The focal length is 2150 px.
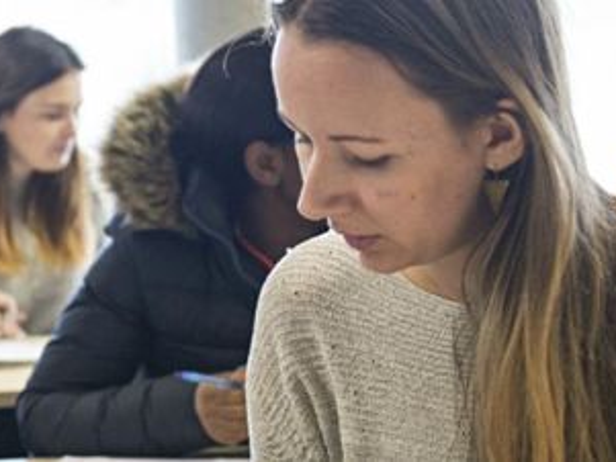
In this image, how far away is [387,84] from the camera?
169cm

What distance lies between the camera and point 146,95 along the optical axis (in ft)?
9.49

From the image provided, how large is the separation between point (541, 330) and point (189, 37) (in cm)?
404

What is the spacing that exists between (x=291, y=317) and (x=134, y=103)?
102cm

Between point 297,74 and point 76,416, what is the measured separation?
4.30ft

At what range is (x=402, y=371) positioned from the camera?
1.92 meters

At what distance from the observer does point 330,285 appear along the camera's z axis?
6.37 ft

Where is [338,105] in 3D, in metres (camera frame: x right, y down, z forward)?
(0.02, -0.10, 1.70)

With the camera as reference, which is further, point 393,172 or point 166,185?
point 166,185

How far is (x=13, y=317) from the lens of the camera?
4238mm

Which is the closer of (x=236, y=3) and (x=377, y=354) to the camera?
(x=377, y=354)

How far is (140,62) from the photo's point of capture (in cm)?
614

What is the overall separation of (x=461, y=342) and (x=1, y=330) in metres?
2.43

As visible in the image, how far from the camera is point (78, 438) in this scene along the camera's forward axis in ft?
9.62

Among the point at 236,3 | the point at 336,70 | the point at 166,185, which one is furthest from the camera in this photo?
the point at 236,3

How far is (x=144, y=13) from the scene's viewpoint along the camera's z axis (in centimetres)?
613

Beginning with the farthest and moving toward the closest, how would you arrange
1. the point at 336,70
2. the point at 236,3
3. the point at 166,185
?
the point at 236,3 → the point at 166,185 → the point at 336,70

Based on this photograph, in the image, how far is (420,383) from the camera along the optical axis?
192cm

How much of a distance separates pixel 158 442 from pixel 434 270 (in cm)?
105

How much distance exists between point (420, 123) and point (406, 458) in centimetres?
37

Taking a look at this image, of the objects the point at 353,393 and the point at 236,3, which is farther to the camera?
the point at 236,3

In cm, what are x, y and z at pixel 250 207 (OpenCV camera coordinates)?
(-8, -3, 291)

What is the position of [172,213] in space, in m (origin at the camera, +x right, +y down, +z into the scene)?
(-0.18, -0.02, 2.94)
